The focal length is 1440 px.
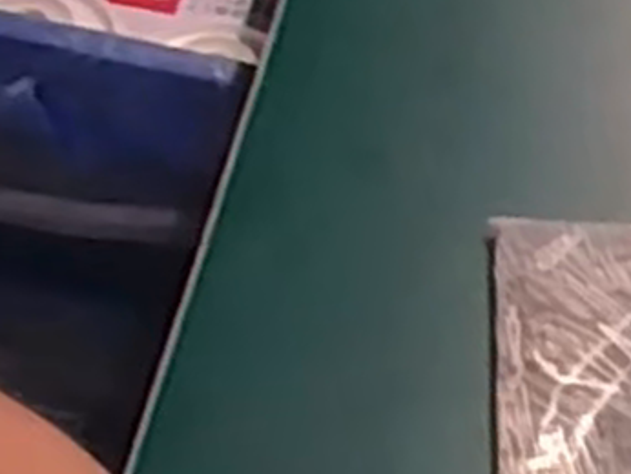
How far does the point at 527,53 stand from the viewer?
1.955 ft

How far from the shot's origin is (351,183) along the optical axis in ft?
1.86

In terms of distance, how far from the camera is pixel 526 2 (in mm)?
611

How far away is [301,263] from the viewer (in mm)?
551

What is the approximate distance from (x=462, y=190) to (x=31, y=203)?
18.28 inches

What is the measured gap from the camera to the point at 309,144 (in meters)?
0.58

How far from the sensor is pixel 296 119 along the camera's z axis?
0.58 metres

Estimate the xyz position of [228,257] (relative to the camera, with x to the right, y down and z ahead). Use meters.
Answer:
(-0.033, 0.008, 0.549)

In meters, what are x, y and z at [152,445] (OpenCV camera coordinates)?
(-0.056, 0.072, 0.507)

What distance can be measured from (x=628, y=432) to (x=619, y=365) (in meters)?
0.03

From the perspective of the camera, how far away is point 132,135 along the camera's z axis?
0.90 meters

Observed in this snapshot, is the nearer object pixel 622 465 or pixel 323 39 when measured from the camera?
pixel 622 465

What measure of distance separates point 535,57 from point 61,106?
0.39 meters

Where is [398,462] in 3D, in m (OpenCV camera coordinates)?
(0.029, 0.079, 0.513)

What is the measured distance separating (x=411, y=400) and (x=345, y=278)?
55 mm

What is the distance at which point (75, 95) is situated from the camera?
884mm

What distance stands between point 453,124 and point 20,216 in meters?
0.46

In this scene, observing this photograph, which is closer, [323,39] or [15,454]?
[15,454]

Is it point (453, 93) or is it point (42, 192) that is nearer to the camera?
point (453, 93)

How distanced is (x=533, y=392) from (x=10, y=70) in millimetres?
489

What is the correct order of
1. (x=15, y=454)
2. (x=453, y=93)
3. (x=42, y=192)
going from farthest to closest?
(x=42, y=192)
(x=453, y=93)
(x=15, y=454)

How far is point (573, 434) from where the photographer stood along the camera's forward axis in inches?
18.92

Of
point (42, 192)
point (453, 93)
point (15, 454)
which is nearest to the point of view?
point (15, 454)
